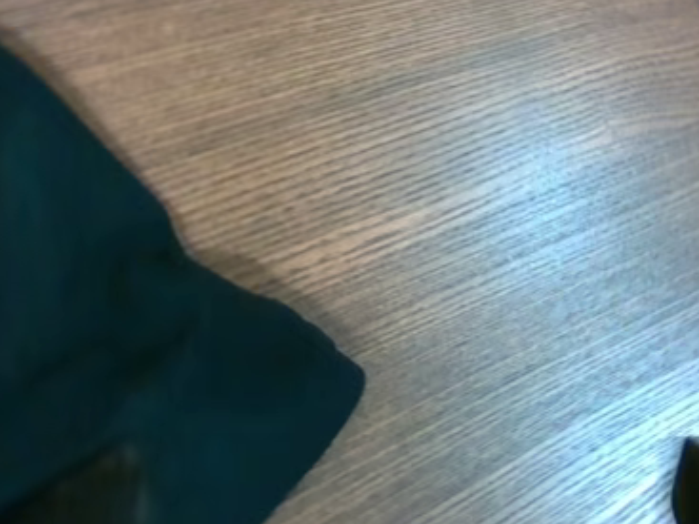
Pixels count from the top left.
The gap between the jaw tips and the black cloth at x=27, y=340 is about twelve centimetres.
